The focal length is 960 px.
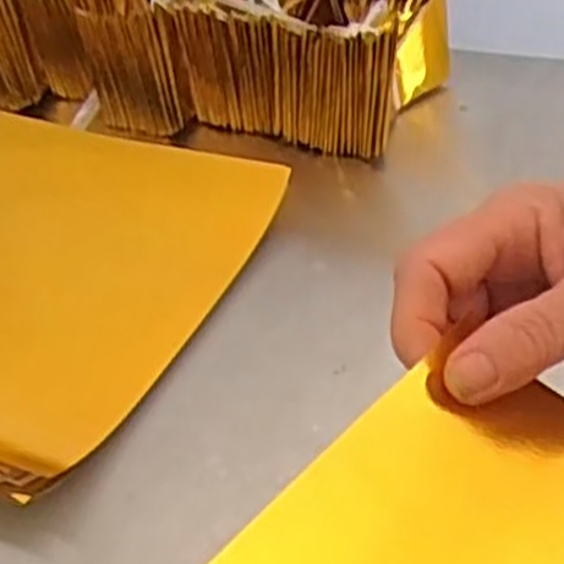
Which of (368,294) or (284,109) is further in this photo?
(284,109)

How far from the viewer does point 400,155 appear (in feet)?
1.784

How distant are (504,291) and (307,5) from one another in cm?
29.3

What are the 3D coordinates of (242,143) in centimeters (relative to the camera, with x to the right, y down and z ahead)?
(-2.3, -8.0, 56.4)

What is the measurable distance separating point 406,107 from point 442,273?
0.283m

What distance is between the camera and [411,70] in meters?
0.557

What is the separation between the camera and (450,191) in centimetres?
53.1

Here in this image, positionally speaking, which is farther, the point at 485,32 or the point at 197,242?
the point at 485,32

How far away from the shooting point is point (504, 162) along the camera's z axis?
1.716 feet

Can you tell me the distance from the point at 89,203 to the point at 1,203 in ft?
0.157

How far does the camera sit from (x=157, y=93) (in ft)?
1.816

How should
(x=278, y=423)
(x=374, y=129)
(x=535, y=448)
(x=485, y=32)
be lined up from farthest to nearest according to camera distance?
1. (x=485, y=32)
2. (x=374, y=129)
3. (x=278, y=423)
4. (x=535, y=448)

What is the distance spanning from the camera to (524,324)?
0.931 ft

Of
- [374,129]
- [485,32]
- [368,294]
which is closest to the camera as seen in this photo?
[368,294]

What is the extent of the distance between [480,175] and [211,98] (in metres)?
0.160

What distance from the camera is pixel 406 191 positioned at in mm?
533

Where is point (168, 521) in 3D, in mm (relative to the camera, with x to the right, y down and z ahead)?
(-43, 90, 360)

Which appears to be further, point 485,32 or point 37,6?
point 485,32

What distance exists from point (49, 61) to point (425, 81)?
22.8cm

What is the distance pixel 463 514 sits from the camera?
0.266 metres

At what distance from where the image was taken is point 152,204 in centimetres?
44.3

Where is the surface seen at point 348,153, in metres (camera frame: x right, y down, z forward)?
(0.036, -0.071, 0.529)
